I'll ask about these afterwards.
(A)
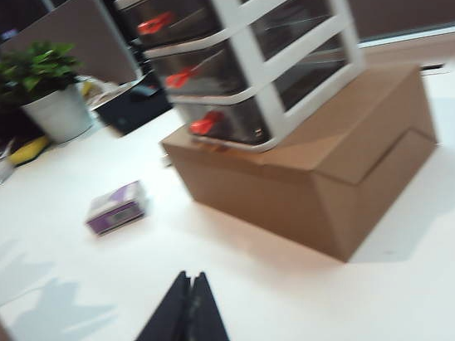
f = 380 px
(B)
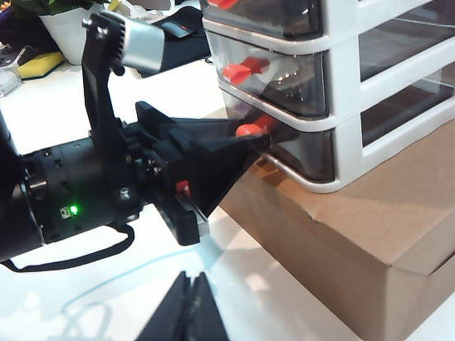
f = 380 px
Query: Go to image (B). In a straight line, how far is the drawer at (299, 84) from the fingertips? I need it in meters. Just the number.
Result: 0.157
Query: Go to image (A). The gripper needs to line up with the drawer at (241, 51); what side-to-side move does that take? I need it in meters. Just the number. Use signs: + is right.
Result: +0.014
